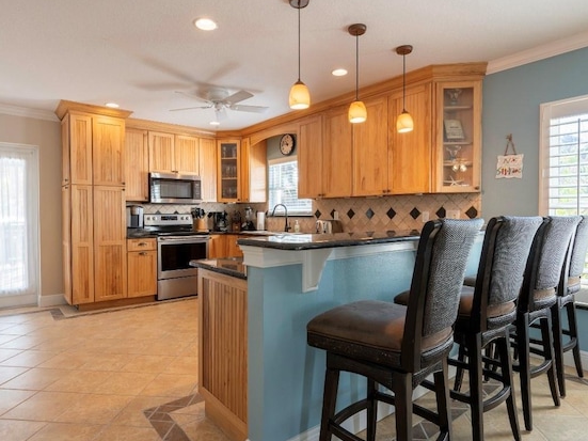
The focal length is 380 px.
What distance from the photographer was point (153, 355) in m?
3.27

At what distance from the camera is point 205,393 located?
2261 mm

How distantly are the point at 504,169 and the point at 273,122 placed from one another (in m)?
3.11

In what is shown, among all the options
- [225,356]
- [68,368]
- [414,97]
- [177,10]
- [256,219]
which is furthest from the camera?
[256,219]

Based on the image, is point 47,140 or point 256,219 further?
point 256,219

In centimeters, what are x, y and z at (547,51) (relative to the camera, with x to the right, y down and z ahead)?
(206, -137, 320)

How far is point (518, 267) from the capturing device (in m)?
2.00

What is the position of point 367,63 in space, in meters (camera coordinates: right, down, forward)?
(0.66, -1.42, 3.49)

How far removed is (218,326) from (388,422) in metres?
1.13

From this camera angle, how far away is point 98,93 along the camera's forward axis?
419 cm

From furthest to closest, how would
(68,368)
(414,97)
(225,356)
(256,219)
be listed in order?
(256,219), (414,97), (68,368), (225,356)

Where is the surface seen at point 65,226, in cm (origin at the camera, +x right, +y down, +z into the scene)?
(-296, 8, 488)

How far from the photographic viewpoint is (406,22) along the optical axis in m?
2.76

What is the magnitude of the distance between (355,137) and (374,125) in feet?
0.86

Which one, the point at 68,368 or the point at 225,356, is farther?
the point at 68,368

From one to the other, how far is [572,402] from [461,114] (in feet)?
8.11

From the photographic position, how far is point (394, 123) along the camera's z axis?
4.00 m

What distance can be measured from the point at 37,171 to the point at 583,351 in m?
6.09

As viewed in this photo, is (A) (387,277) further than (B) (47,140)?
No

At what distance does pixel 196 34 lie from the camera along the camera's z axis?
2.87m

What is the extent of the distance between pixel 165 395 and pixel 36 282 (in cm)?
352

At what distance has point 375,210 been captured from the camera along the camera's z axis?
458 cm

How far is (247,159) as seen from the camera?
6149 millimetres
